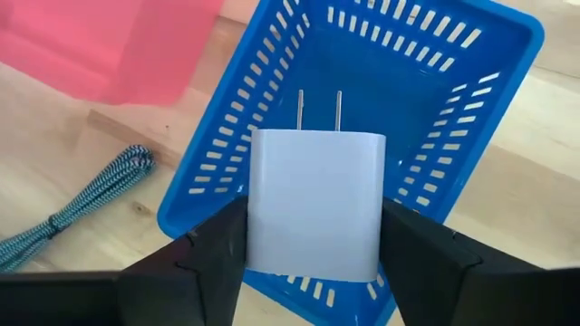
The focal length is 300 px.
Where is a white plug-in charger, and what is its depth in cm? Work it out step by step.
Location: (317, 168)
Edges: (250, 180), (382, 188)
Apparent size = √((382 - 250)² + (188 - 180)²) = 132 px
Actual size ≈ 4.0 cm
Distance from the camera = focal length × actual size / apparent size = 300 × 4.0 / 132 = 9.1 cm
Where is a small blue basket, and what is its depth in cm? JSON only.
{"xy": [426, 60], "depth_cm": 16.3}
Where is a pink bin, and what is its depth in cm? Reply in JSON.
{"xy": [111, 50], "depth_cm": 20.8}
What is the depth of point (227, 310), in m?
0.08
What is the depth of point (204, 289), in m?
0.06
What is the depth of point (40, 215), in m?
0.22
